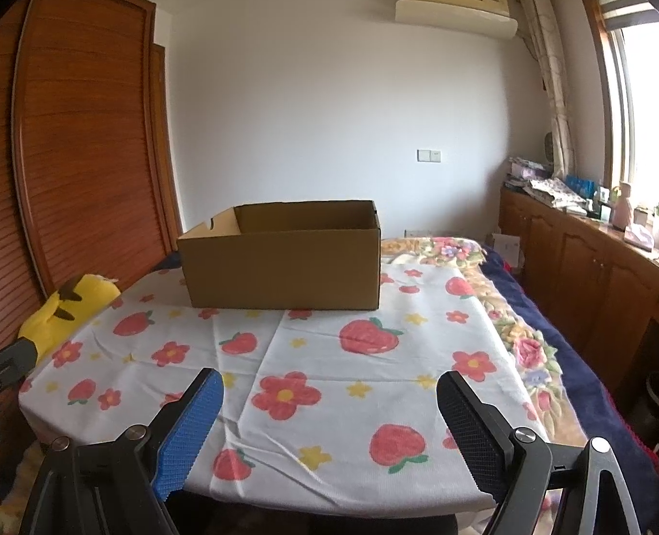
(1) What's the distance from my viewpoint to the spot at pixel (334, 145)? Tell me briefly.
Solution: Approximately 2.0 metres.
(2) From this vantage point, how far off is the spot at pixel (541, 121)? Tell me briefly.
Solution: About 1.7 metres from the camera.
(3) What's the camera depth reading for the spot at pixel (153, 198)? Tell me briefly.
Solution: 1.2 metres or so.
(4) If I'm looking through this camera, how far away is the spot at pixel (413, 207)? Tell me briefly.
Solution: About 2.1 metres.
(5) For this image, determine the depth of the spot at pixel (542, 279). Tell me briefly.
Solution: Roughly 1.5 metres from the viewpoint.
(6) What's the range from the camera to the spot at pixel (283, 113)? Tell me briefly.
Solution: About 1.9 metres.
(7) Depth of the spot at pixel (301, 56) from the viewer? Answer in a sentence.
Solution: That's 1.7 metres.
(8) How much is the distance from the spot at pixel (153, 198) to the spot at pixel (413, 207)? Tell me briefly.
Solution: About 1.7 metres.
